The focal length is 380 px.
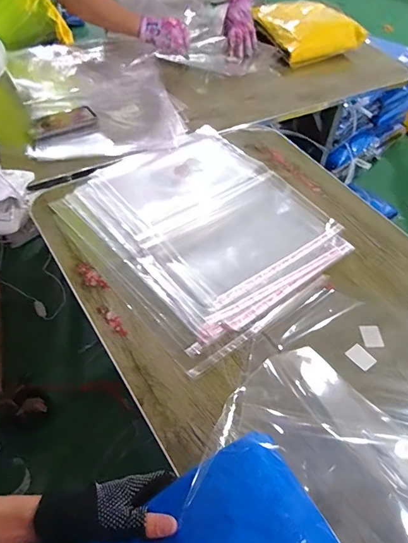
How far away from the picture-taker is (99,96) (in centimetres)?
101.5

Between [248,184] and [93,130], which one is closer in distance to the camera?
[248,184]

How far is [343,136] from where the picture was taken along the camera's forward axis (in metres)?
1.409

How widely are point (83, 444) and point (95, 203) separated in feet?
1.909

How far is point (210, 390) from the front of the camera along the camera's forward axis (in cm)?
51.2

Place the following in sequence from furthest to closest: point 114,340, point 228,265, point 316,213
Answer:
point 316,213 > point 228,265 > point 114,340

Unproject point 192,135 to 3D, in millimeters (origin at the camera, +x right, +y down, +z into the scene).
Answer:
(-27, -311, 934)

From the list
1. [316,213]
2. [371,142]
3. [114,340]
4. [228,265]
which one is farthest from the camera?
[371,142]

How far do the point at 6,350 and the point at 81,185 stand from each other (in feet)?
2.005

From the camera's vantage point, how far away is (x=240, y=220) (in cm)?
73.6

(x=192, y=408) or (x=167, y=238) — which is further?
(x=167, y=238)

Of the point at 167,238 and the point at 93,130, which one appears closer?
the point at 167,238

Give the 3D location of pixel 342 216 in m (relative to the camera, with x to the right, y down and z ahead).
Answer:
(0.274, -0.106, 0.771)

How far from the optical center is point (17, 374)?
3.525 feet

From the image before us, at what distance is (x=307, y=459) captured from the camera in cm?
45.1

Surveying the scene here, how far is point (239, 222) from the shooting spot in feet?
2.406

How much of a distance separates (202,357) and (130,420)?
0.504 m

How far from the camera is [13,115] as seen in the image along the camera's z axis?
0.972 m

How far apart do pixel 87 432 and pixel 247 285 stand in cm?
59.4

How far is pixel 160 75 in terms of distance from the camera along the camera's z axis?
116.0cm

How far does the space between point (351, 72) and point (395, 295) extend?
829 mm

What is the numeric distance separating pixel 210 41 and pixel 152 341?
1052mm

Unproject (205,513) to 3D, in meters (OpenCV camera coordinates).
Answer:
(0.001, 0.221, 0.322)
